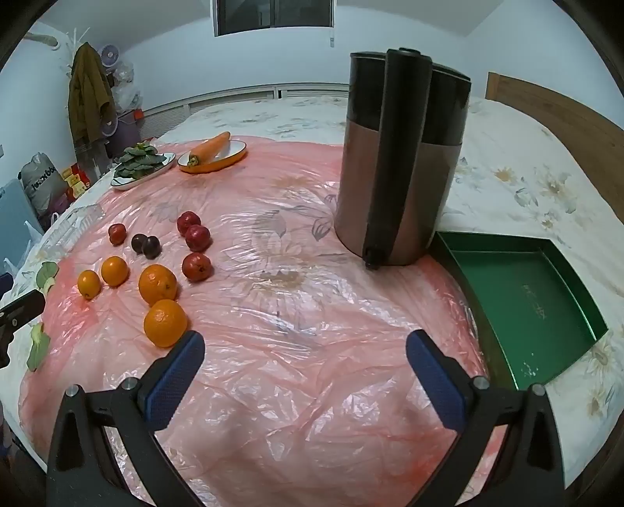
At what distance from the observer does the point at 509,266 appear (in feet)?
0.847

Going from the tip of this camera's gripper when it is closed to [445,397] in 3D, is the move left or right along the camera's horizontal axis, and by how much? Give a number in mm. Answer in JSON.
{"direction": "right", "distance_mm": 48}

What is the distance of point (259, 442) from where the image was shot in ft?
0.402

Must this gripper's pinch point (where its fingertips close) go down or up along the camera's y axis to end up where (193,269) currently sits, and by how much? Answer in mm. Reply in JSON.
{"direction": "up", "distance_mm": 28}

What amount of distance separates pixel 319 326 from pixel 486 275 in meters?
0.232

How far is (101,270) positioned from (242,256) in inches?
7.87

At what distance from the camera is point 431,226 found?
25.3 centimetres

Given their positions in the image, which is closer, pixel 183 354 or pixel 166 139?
pixel 183 354

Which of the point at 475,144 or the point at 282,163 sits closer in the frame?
the point at 282,163

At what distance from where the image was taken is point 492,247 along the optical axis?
27.8 cm

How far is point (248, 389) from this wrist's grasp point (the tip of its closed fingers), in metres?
0.072

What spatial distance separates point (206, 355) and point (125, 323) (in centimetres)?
10.9

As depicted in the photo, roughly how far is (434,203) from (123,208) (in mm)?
505

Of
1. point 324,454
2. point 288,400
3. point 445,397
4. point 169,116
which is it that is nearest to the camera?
point 445,397

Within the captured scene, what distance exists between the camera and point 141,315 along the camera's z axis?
202 millimetres

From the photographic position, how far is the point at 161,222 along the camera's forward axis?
318 millimetres

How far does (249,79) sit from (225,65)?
0.824 feet

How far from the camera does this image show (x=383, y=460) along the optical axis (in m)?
0.110

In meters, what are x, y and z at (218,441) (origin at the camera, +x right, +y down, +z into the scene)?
(-0.058, 0.121, 0.120)

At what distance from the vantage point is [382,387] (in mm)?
147

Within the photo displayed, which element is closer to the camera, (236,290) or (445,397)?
(445,397)

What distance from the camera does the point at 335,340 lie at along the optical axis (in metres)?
0.188

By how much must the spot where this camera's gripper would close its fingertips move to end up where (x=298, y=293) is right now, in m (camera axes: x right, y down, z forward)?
(-0.007, -0.006, 0.101)

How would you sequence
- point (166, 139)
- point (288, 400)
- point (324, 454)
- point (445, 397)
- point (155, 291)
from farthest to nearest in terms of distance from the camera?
point (166, 139), point (155, 291), point (288, 400), point (324, 454), point (445, 397)

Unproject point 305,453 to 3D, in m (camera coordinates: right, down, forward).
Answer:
(0.000, 0.124, 0.118)

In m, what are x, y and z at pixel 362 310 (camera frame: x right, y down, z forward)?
(0.053, 0.045, 0.215)

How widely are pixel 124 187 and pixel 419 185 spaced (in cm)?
58.3
